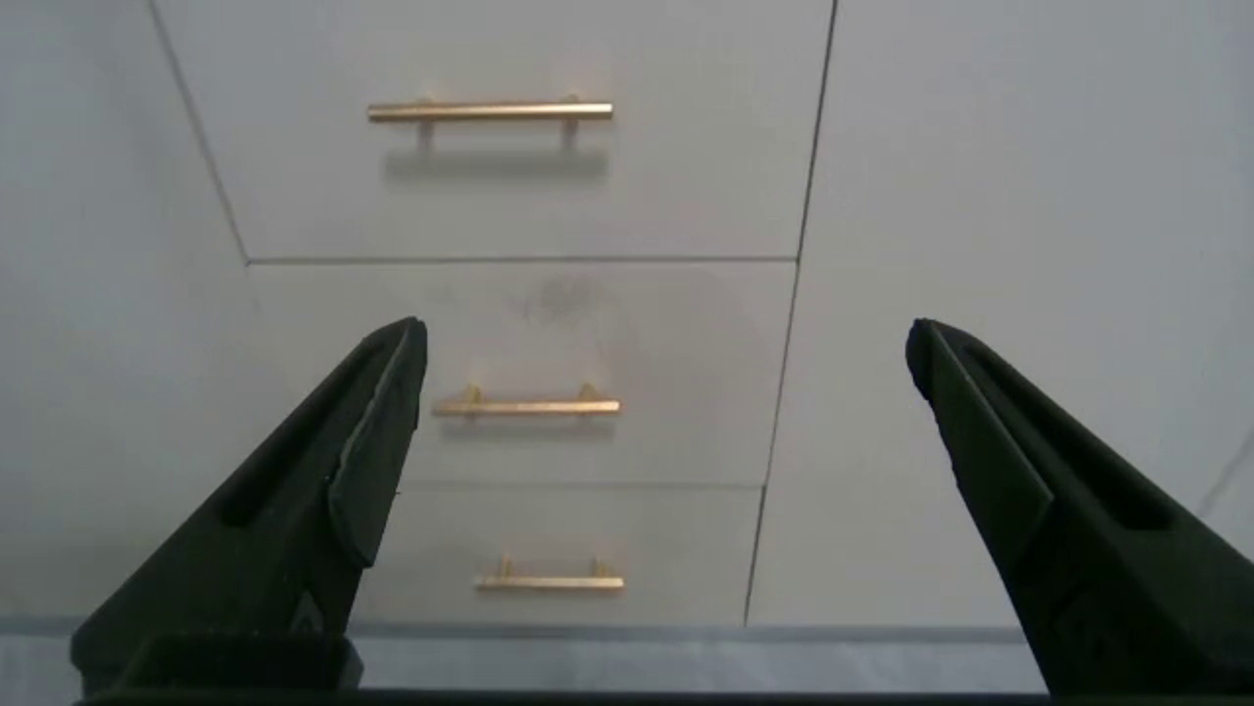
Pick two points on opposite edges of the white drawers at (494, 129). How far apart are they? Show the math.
Real size ≈ 39.1 cm
Edge pixels: (204, 129), (808, 129)
Apparent size = 808 - 204 = 604 px
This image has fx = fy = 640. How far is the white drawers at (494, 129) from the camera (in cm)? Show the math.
Depth = focal length * real size / apparent size = 640 * 39.1 / 604 = 41.4 cm
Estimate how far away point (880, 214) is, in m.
0.445
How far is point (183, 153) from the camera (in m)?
0.423
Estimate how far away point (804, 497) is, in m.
0.611
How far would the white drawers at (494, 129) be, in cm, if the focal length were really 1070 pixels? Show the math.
Depth = focal length * real size / apparent size = 1070 * 39.1 / 604 = 69.3 cm
